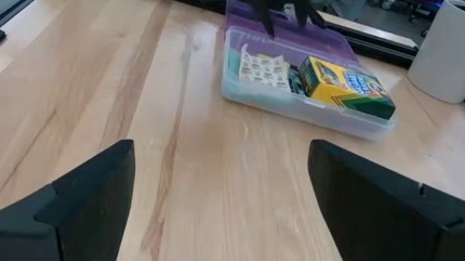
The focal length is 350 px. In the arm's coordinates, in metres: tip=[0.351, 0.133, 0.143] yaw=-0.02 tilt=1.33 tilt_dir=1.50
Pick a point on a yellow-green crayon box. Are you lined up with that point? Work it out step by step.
Yellow-green crayon box: pixel (343, 87)
Spot straight below the gripper: below the image
Error right in the image ~ 0.202 m
Error up in the image ~ 0.264 m
Image right, in the arm's axes = (cos(yaw), sin(yaw)) = (cos(-0.02), sin(-0.02)) = (1.000, -0.020)
Image up, in the arm's axes = (-sin(yaw), cos(yaw)) = (0.020, 1.000)
Move = error right * image right + error up * image up = 0.202 * (1.000, -0.020) + 0.264 * (0.020, 1.000) = (0.207, 0.260) m
Goal = tip + move = (0.351, 0.133) + (0.207, 0.260) = (0.558, 0.393) m
Distance to move = sqrt(0.207**2 + 0.260**2) = 0.332 m
Lined up (within 0.02 m)? 0.332 >= 0.02, so no
